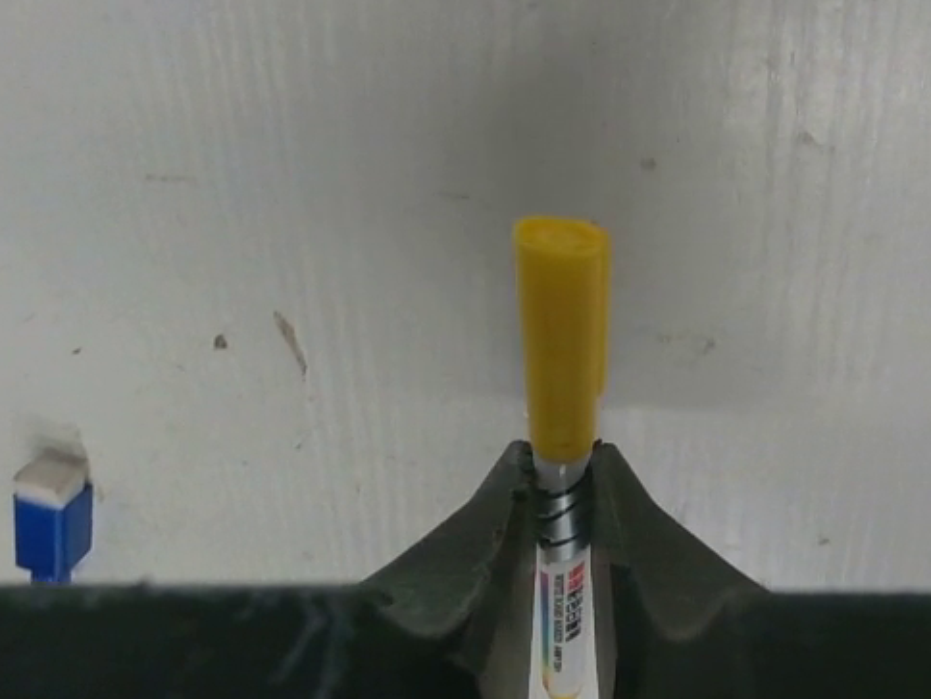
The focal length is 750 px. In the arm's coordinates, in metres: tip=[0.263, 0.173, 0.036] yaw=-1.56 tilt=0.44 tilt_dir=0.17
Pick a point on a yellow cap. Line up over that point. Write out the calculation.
Yellow cap: at (562, 255)
Going straight down, the gripper lands at: (565, 459)
Offset right in the image ≈ 0.003 m
Offset up in the image ≈ 0.051 m
Image right, in the arm's axes = (cos(yaw), sin(yaw)) = (cos(-1.56), sin(-1.56)) = (0.011, -1.000)
Image up, in the arm's axes = (-sin(yaw), cos(yaw)) = (1.000, 0.011)
Move = offset right × image right + offset up × image up = 0.003 × (0.011, -1.000) + 0.051 × (1.000, 0.011) = (0.051, -0.002) m
New position = tip + move = (0.263, 0.173) + (0.051, -0.002) = (0.314, 0.171) m
Distance to move = √(0.051² + (-0.002)²) = 0.051 m
Already lined up (within 0.02 m)? 0.051 ≥ 0.02, so no
